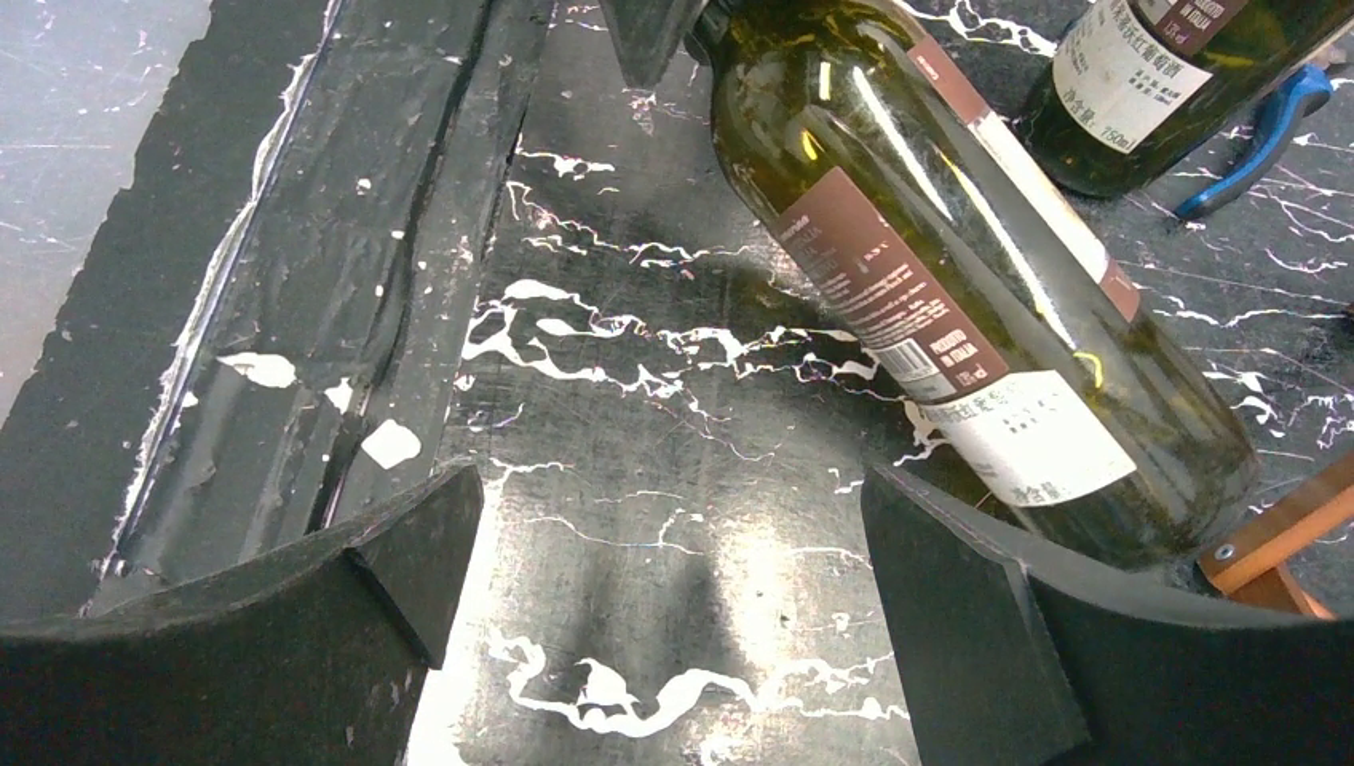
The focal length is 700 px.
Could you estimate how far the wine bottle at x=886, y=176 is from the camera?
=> From where the picture was taken, the wine bottle at x=886, y=176 is about 0.192 meters away.
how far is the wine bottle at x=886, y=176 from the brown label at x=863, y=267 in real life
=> Taking depth into account, the brown label at x=863, y=267 and the wine bottle at x=886, y=176 are 0.027 meters apart.
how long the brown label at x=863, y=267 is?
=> Measured end to end, the brown label at x=863, y=267 is approximately 0.077 meters.
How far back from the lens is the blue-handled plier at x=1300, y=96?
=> The camera sees the blue-handled plier at x=1300, y=96 at a depth of 0.335 meters.
